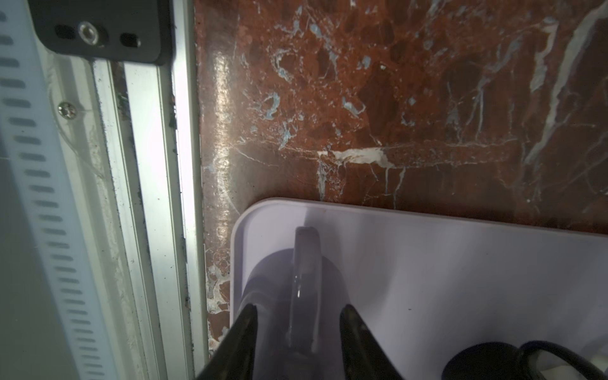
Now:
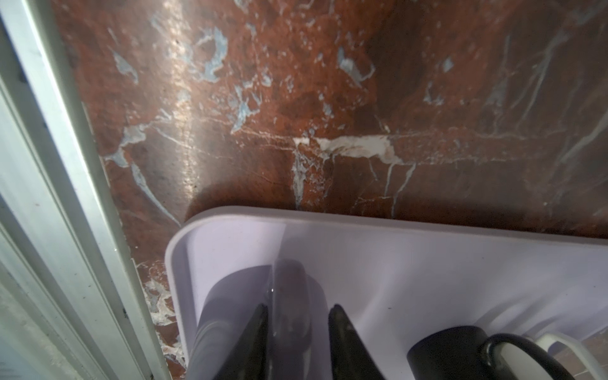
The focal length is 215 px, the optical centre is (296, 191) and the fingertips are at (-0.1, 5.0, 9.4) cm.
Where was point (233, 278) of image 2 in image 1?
[271, 258]
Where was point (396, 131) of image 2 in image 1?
[386, 144]
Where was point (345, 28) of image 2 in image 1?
[344, 86]
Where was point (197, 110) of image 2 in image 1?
[260, 136]
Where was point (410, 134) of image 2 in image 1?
[396, 145]
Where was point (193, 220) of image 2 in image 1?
[252, 205]
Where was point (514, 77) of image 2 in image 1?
[461, 105]
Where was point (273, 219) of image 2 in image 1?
[304, 206]
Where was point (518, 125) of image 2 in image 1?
[477, 136]
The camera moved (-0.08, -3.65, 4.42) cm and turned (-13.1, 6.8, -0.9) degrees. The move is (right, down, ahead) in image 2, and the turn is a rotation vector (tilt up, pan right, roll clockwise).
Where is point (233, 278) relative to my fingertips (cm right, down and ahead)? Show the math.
Same point in image 1: (271, 258)
Lens distortion: small
With the camera's turn undone = (271, 258) rotated by (13.1, -6.8, 0.9) degrees = (246, 207)
Shift in y = 207 - 278 = -71 px
Pixels from centre = 207 - 191 = 16 px
Depth = (focal length * move down - pixels from centre * move ahead) / shift = (215 * (-3.65) - 16 * 4.42) / (-71) = (-784.75 - 70.72) / (-71) = -855.47 / (-71) = 12.0 cm
Right of the camera ≈ -3.5 cm
Down from the camera ≈ 4.6 cm
Offset = (right, down, depth) - fingertips = (-3.5, 4.6, 12.0) - (-0.1, 5.0, 9.4) = (-3.4, -0.4, 2.6) cm
Would closing now pinch that exact spot? no
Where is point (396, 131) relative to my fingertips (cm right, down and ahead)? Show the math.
Same point in image 1: (386, 144)
Lens distortion: small
With the camera's turn undone = (386, 144) rotated by (13.1, -6.8, 0.9) degrees = (364, 93)
Shift in y = 93 - 131 = -38 px
Pixels from centre = 93 - 191 = -98 px
Depth = (focal length * move down - pixels from centre * move ahead) / shift = (215 * (-3.65) - (-98) * 4.42) / (-38) = (-784.75 - (-433.16)) / (-38) = -351.59 / (-38) = 9.3 cm
Right of the camera ≈ 4.3 cm
Down from the camera ≈ -2.4 cm
Offset = (right, down, depth) - fingertips = (4.3, -2.4, 9.3) - (-0.1, 5.0, 9.4) = (4.4, -7.4, -0.1) cm
Would closing now pinch that exact spot? no
